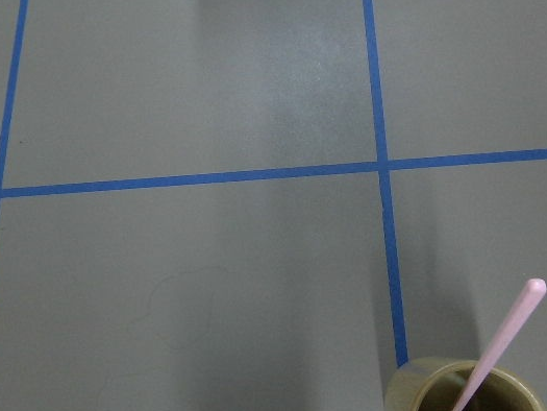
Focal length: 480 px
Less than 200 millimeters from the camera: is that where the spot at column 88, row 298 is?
nope

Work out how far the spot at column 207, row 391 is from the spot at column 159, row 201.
about 186 millimeters

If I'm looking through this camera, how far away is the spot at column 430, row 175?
about 454 millimeters

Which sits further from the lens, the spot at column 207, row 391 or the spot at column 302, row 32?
the spot at column 302, row 32

